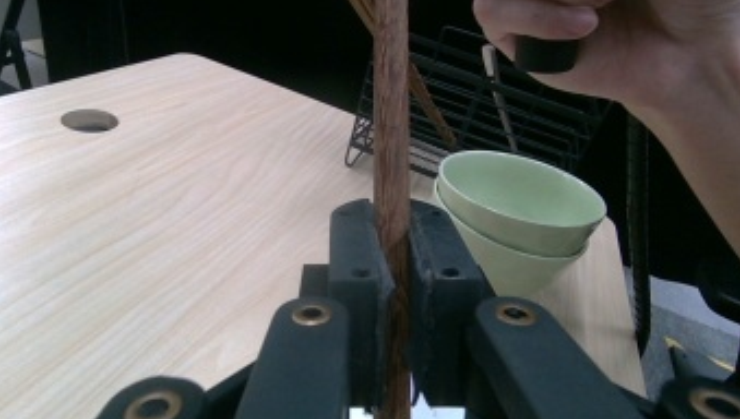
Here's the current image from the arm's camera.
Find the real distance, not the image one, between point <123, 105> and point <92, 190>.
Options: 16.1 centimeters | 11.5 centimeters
16.1 centimeters
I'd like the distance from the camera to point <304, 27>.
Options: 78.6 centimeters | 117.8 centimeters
117.8 centimeters
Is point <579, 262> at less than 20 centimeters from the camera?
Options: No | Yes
No
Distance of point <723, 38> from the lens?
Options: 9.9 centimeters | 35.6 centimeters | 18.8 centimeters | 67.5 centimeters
18.8 centimeters
